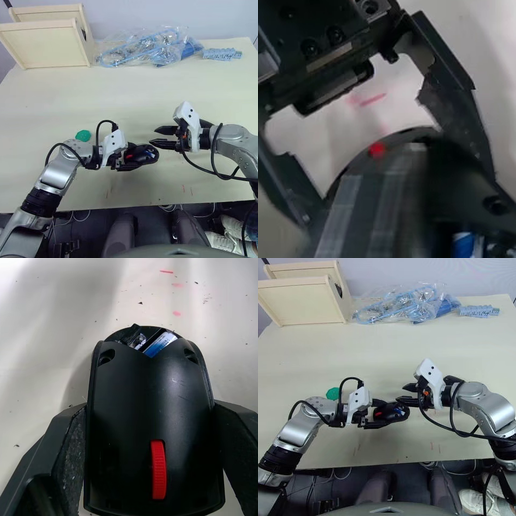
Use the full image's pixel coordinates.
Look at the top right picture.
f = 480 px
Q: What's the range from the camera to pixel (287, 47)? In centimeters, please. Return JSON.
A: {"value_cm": 16.4}
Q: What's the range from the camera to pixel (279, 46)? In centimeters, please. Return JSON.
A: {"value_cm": 16.3}
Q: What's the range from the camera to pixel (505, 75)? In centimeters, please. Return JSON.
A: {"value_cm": 24.3}
